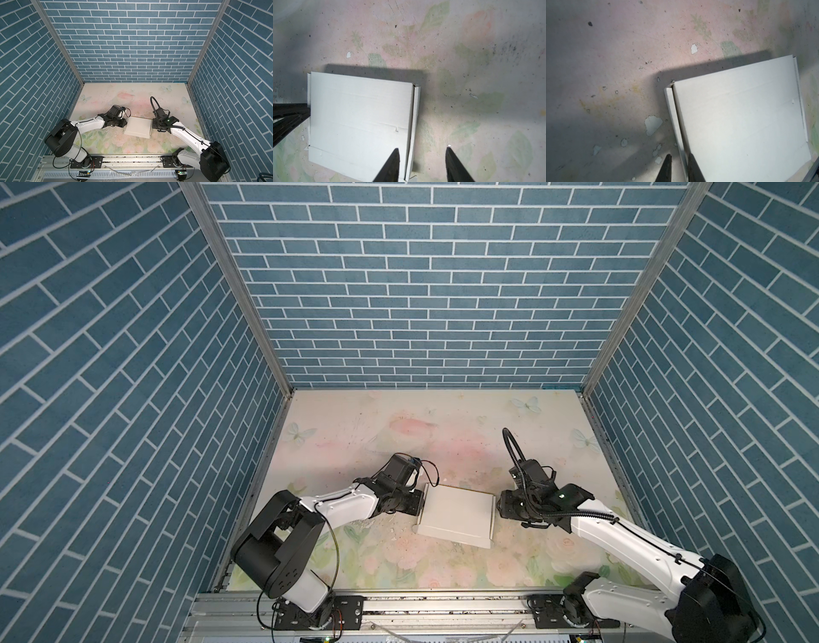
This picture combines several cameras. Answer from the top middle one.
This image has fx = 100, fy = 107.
Question: How far must I push the gripper forward so the fingertips line up with the box near 360,117? In cm, please. A rough figure will do.
Answer: approximately 7 cm

Question: what sideways move puts the gripper in line with the box near 360,117? In cm, please. A rough figure will do.
Answer: left by 9 cm

